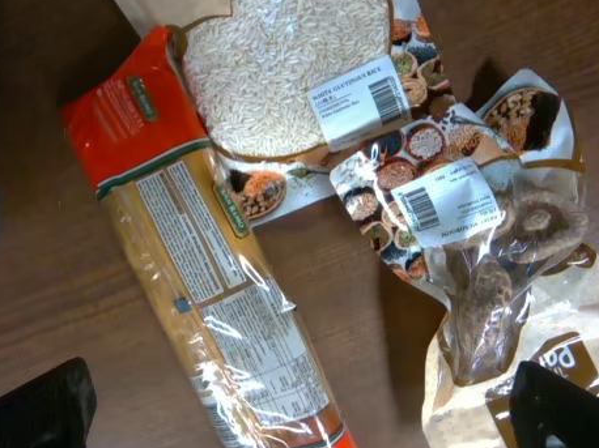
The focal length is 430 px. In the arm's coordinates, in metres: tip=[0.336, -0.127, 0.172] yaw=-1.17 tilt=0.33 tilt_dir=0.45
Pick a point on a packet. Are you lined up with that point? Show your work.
Packet: at (226, 316)
Where the gripper would land: (310, 251)
Offset right in the image: about -0.046 m
Offset up in the image: about -0.031 m
Image right, in the arm's axes = (cos(yaw), sin(yaw)) = (cos(-1.17), sin(-1.17)) = (0.390, -0.921)
Image up, in the arm's axes = (-sin(yaw), cos(yaw)) = (0.921, 0.390)
Move = offset right * image right + offset up * image up = -0.046 * (0.390, -0.921) + (-0.031) * (0.921, 0.390) = (-0.046, 0.030) m
New position = tip + move = (0.336, -0.127) + (-0.046, 0.030) = (0.290, -0.097) m
Distance to move = sqrt((-0.046)^2 + 0.030^2) = 0.055 m
Lined up (within 0.02 m)? 0.055 >= 0.02, so no
